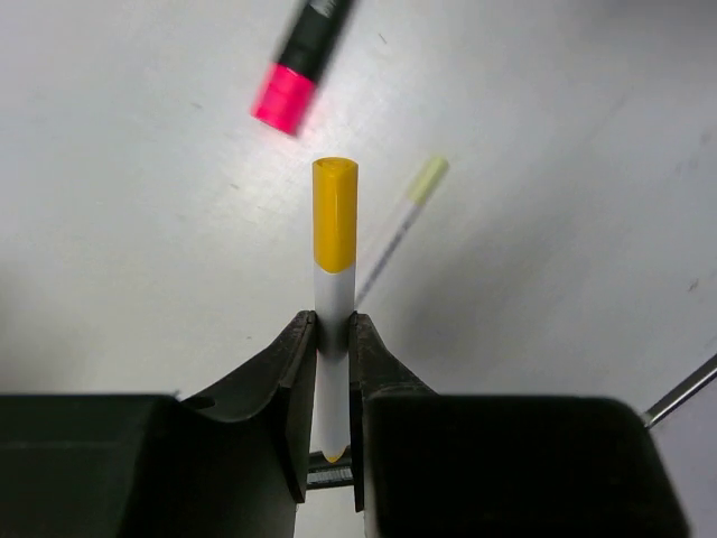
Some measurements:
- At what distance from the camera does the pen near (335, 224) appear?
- 11.6 centimetres.
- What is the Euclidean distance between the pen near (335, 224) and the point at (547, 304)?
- 20.7 centimetres.
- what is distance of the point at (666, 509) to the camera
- 2.9 centimetres.
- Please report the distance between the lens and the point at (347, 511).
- 31.1 centimetres.
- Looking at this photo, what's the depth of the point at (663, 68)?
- 24.7 centimetres.
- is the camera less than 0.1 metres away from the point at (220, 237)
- No.
